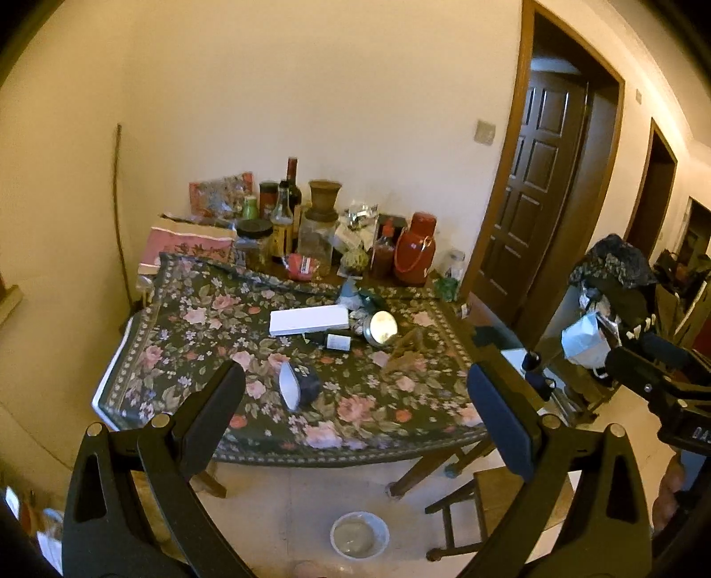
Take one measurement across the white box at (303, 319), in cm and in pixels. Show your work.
Physical span ≈ 15.3 cm
Endpoints: (270, 323), (348, 315)
Span in the image = √((348 − 270)² + (323 − 315)²) = 78 px
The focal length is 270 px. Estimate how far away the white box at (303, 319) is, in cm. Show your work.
Distance = focal length × physical span / span in the image = 270 × 15.3 / 78 = 53.0 cm
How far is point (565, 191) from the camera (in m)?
1.232
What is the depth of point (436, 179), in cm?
91.9
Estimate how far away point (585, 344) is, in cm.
99.8
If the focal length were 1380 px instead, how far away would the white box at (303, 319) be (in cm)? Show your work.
Distance = focal length × physical span / span in the image = 1380 × 15.3 / 78 = 270.7 cm
